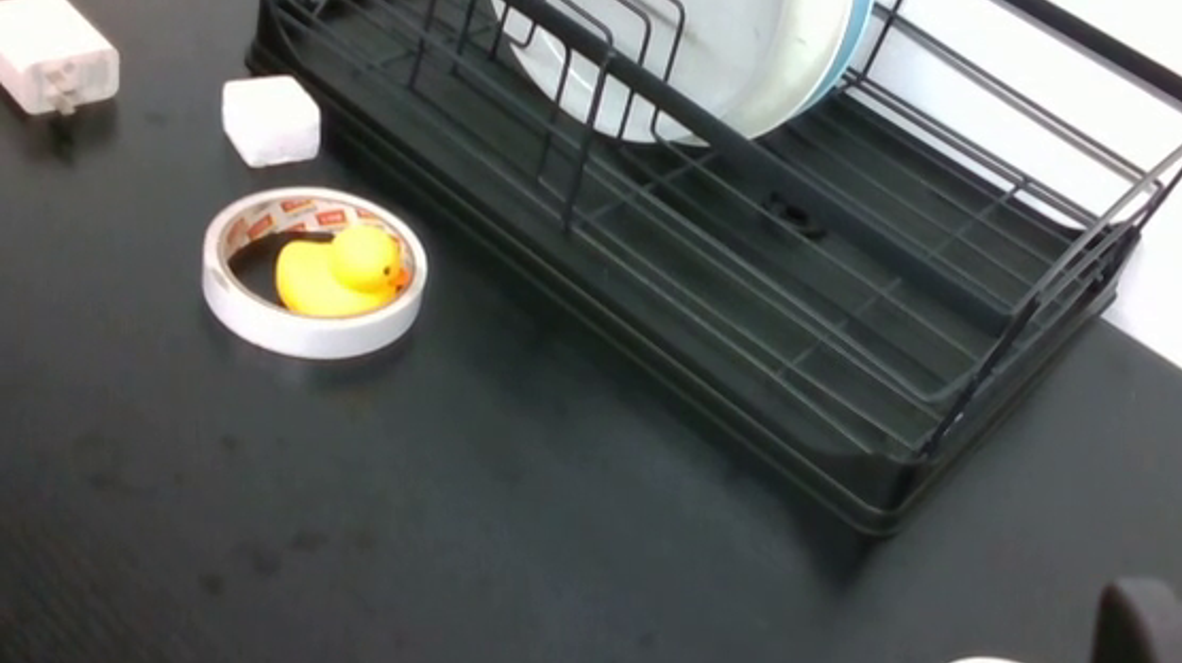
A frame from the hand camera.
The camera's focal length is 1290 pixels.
Of the pair the rack and the tape roll at (x=281, y=211), the one farther out is the rack.
Edge to edge, the tape roll at (x=281, y=211) spans 9.0 cm.
Between the rack at (x=853, y=281) and the tape roll at (x=281, y=211), the distance is 28.8 cm.
